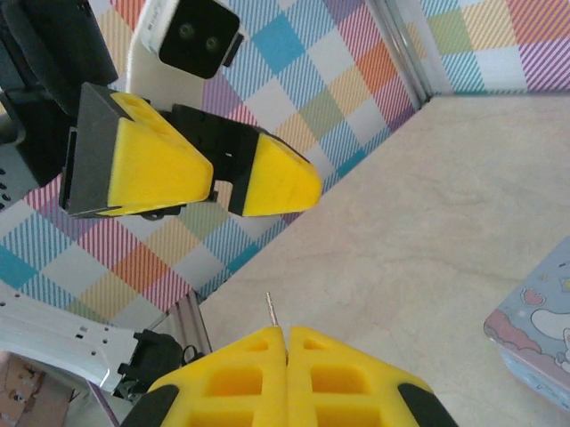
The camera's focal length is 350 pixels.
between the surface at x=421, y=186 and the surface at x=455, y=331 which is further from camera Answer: surface at x=421, y=186
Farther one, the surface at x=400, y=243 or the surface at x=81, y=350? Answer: surface at x=400, y=243
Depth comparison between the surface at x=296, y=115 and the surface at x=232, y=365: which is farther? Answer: surface at x=296, y=115
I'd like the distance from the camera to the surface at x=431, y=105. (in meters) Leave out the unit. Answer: 0.780
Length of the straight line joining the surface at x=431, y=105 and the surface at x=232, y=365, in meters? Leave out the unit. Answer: 0.836
